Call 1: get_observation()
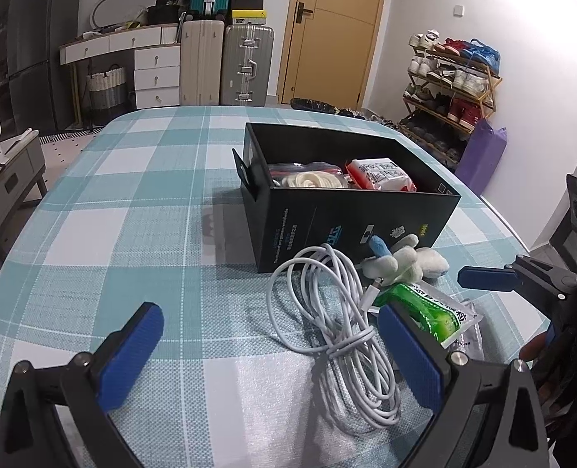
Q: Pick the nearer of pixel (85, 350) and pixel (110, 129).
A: pixel (85, 350)
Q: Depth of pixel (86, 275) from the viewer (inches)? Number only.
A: 6
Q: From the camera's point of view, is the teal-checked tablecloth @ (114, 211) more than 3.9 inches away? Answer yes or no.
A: yes
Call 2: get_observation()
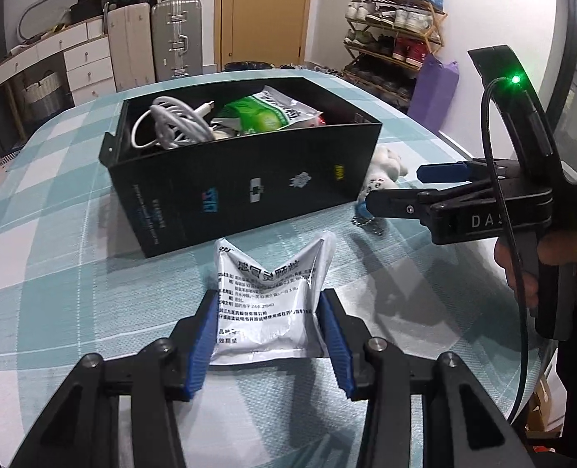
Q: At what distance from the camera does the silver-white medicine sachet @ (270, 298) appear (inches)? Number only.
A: 5
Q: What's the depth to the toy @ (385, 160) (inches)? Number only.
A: 8
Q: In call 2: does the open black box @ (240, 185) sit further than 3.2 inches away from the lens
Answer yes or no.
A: yes
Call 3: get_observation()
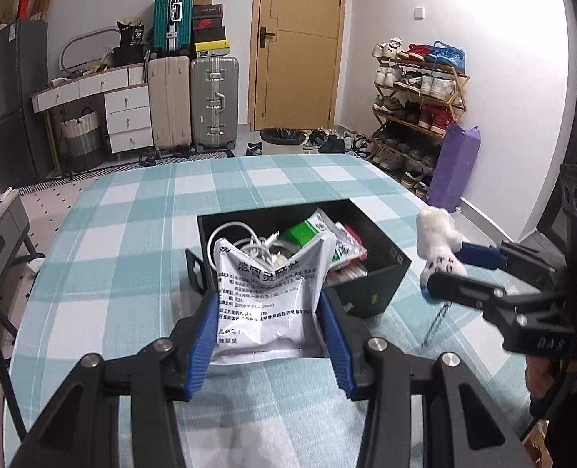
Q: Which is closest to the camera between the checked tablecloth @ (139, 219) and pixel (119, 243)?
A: pixel (119, 243)
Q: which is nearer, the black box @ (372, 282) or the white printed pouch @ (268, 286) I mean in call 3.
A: white printed pouch
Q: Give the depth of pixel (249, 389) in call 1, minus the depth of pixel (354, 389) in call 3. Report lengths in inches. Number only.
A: 2
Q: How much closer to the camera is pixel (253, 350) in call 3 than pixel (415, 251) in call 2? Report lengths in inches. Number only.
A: 3
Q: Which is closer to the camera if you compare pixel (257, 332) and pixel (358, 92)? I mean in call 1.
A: pixel (257, 332)
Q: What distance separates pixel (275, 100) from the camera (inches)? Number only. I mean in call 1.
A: 86
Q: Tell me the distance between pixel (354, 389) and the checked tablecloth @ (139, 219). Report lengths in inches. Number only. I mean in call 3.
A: 15
